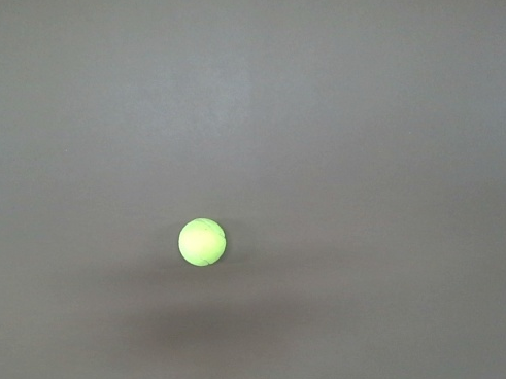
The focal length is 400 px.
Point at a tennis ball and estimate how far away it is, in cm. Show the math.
Pixel: (203, 235)
Edges: (178, 242), (225, 242)
Span in the image = 225 - 178 = 47 px
Real span ≈ 6.4 cm
Depth = focal length * real span / span in the image = 400 * 6.4 / 47 = 54.5 cm
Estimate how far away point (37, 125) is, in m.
0.565
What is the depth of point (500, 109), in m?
0.554
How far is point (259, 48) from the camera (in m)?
0.543
